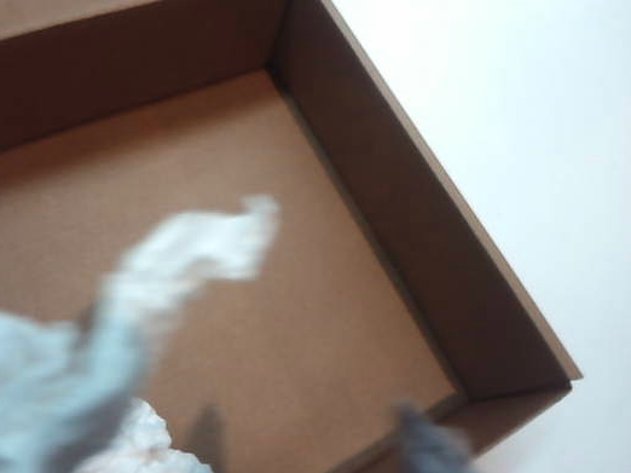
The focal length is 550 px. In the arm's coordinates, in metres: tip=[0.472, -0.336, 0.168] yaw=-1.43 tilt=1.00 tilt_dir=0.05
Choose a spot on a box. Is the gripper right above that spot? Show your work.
Box: at (87, 76)
Spot straight below the gripper: (194, 459)
Error right in the picture ≈ -0.054 m
Error up in the picture ≈ 0.135 m
Picture right, in the arm's axes = (cos(yaw), sin(yaw)) = (cos(-1.43), sin(-1.43)) = (0.140, -0.990)
Picture up, in the arm's axes = (-sin(yaw), cos(yaw)) = (0.990, 0.140)
Move = error right × picture right + error up × picture up = -0.054 × (0.140, -0.990) + 0.135 × (0.990, 0.140) = (0.126, 0.072) m
Goal = tip + move = (0.472, -0.336) + (0.126, 0.072) = (0.598, -0.264) m
Length of the move = √(0.126² + 0.072²) = 0.145 m
Lined up (within 0.02 m)? 0.145 ≥ 0.02, so no
